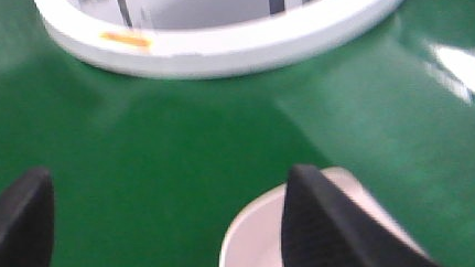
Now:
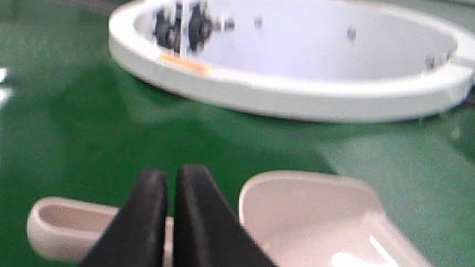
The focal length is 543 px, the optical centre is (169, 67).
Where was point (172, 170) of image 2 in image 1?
[148, 189]
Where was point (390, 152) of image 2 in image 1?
[353, 87]
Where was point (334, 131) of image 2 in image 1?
[294, 74]
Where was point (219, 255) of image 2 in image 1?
on the gripper
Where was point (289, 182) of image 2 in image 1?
[264, 205]
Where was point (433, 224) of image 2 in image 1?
[408, 180]
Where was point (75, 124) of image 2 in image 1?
[38, 154]
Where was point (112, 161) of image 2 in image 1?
[88, 198]
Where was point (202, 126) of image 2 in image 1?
[164, 112]
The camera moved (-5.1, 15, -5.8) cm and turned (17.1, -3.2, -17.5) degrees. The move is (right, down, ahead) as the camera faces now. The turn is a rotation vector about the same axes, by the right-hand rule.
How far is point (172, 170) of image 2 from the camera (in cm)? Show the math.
In image 1: (148, 189)
Lens distortion: small
Corrected for the turn = (148, 189) rotated by (-17.1, 3.2, 17.5) degrees = (111, 365)
Parallax in y = 365 - 170 = 195 px
Pixels from centre = 365 - 67 = 298 px
Depth = (focal length · move down - pixels from centre · move ahead) / parallax = (543 · 15 - 298 · (-5.8)) / 195 = (8145 - (-1728.4)) / 195 = 9873.4 / 195 = 50.6 cm
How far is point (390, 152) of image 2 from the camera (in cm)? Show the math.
In image 1: (353, 87)
Lens distortion: small
Corrected for the turn = (353, 87) rotated by (-17.1, 3.2, 17.5) degrees = (360, 323)
Parallax in y = 323 - 152 = 171 px
Pixels from centre = 323 - 67 = 256 px
Depth = (focal length · move down - pixels from centre · move ahead) / parallax = (543 · 15 - 256 · (-5.8)) / 171 = (8145 - (-1484.8)) / 171 = 9629.8 / 171 = 56.3 cm
